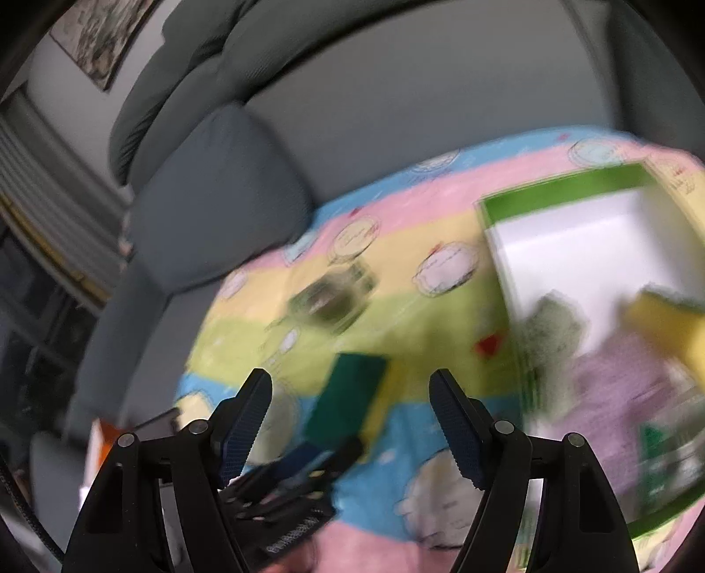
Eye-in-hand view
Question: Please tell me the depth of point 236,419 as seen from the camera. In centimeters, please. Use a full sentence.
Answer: In camera coordinates, point 236,419 has a depth of 7.8 cm.

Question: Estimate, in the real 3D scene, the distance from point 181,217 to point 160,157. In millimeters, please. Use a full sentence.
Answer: The real-world distance between point 181,217 and point 160,157 is approximately 292 mm.

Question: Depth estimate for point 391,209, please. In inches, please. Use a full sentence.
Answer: In this image, the depth of point 391,209 is roughly 17.0 in.

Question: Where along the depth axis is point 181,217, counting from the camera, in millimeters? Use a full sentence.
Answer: Point 181,217 sits 540 mm from the camera.

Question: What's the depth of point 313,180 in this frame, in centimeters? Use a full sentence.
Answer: The depth of point 313,180 is 58.3 cm.

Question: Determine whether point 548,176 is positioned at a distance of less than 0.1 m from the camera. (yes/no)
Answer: no

